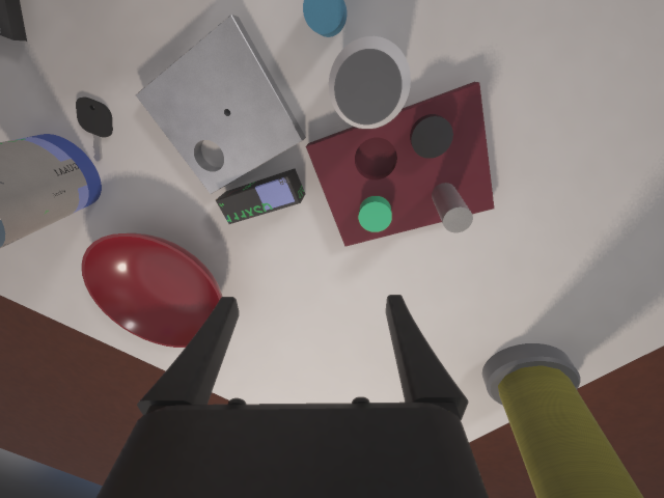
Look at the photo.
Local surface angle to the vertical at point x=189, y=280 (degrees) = 90
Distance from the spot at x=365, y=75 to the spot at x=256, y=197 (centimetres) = 14
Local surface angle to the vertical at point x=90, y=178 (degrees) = 0
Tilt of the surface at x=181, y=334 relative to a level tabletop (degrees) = 54
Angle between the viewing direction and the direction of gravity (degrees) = 32
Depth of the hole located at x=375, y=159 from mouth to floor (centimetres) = 1
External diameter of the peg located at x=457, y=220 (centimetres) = 2
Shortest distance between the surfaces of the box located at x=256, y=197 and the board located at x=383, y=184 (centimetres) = 2
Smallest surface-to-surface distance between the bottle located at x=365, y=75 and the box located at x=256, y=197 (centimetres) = 6
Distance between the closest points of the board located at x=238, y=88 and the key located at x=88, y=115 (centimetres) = 4
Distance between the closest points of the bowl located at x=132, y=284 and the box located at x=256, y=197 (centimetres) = 5
